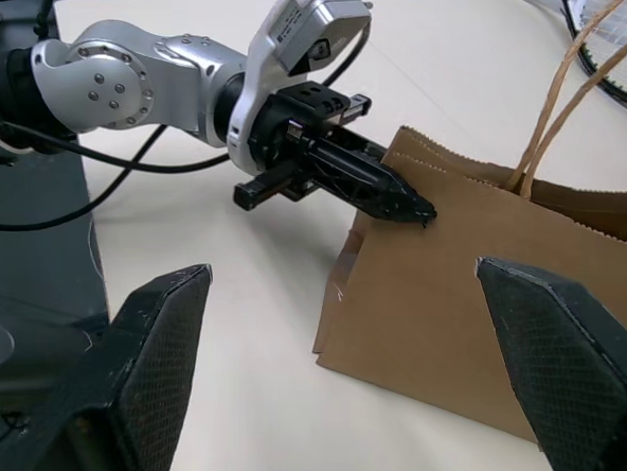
camera to the spot at (207,273) distance pls
[m]
Answer:
About 0.098 metres.
Where along the depth axis is the spot at (114,253), counting from the camera? [m]
Answer:
About 0.311 metres.
What distance separates the spot at (254,242) from the camera? [m]
Answer:
About 0.334 metres.
How far back from the lens is the spot at (113,33)? [m]
Answer:
About 0.243 metres.
Assess if the spot at (308,126) is at a larger distance from the camera than the spot at (545,337).
Answer:
Yep.
What distance is the spot at (86,83) from the camera at? [m]
Answer:
About 0.242 metres.
The spot at (114,253) to the spot at (207,273), how far? [m]
Answer:
About 0.246 metres.
